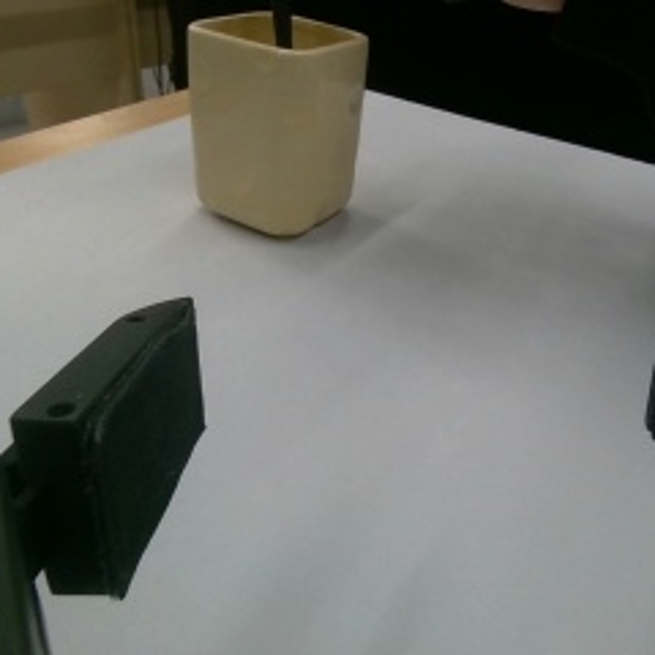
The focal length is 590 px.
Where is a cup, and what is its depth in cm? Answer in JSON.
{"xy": [274, 99], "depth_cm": 31.2}
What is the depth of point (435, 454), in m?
0.241
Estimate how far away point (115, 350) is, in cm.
8.2
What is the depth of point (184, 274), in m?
0.323
